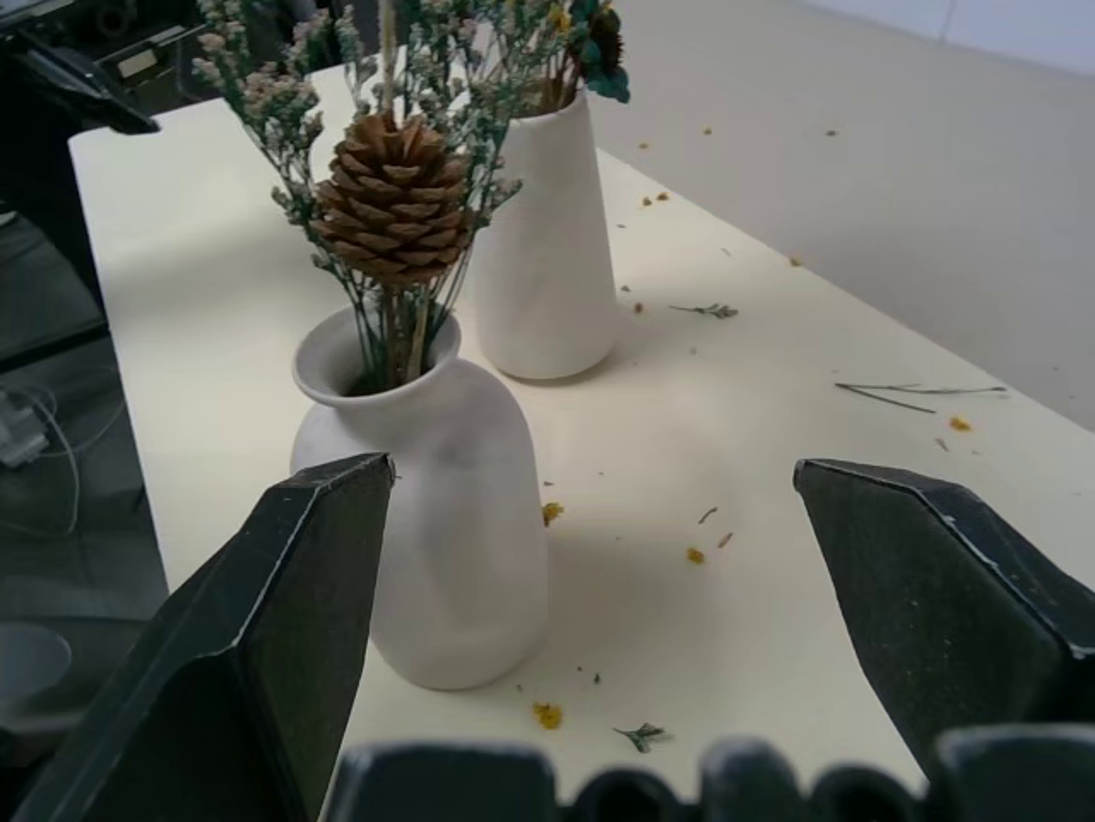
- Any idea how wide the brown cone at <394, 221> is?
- 3.6 cm
